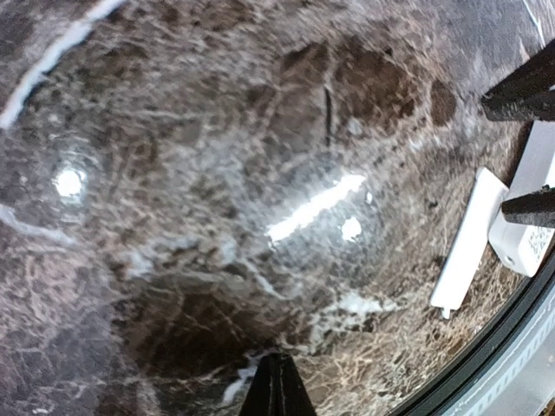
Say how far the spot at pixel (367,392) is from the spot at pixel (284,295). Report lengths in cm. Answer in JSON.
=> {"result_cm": 7.3}
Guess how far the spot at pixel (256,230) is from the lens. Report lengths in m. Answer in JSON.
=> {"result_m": 0.083}
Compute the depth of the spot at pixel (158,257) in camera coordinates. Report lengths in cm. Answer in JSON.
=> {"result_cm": 7.7}
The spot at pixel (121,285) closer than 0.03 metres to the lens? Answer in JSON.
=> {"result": false}
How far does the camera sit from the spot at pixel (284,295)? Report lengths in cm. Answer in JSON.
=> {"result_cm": 9.0}
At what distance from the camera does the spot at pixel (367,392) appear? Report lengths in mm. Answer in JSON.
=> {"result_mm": 113}
